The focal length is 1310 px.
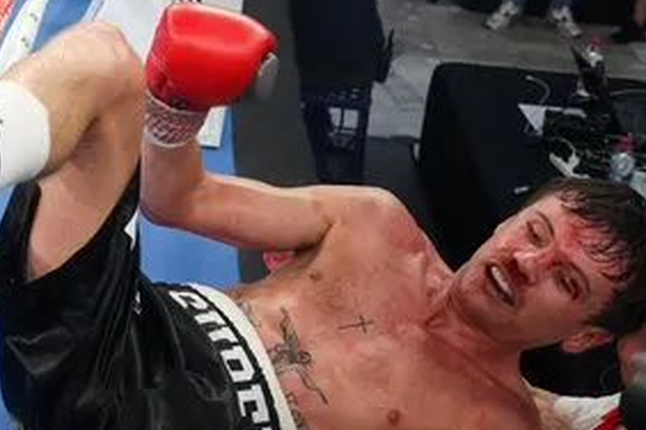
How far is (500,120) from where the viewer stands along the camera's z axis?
355 centimetres

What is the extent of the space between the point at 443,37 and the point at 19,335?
4482mm

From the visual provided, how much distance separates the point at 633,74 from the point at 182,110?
13.9 feet

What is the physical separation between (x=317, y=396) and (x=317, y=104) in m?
2.10

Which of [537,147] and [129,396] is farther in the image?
[537,147]

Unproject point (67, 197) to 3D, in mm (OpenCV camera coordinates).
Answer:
(-271, -18, 1382)

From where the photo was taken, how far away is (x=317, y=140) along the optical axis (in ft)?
12.5

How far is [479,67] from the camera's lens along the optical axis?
393 cm

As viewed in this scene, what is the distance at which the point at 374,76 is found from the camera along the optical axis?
3.76 m

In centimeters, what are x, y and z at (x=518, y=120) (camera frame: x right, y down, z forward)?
(52, -25, 355)

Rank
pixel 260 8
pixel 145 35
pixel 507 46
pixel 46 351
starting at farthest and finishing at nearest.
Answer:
pixel 507 46 → pixel 260 8 → pixel 145 35 → pixel 46 351

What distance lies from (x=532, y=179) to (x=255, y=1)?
0.84 meters

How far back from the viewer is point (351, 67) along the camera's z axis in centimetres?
371

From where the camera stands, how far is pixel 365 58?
3.72 metres

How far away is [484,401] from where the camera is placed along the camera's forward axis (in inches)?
69.2

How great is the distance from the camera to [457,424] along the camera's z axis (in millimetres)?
1729

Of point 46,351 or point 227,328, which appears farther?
point 227,328

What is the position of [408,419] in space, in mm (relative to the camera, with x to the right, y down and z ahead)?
(110, 265, 1718)

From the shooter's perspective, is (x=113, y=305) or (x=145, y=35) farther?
(x=145, y=35)

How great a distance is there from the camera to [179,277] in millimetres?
2150

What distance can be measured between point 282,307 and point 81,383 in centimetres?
38

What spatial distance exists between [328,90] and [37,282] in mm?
2379

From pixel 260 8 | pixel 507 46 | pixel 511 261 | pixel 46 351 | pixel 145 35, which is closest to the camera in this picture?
pixel 46 351
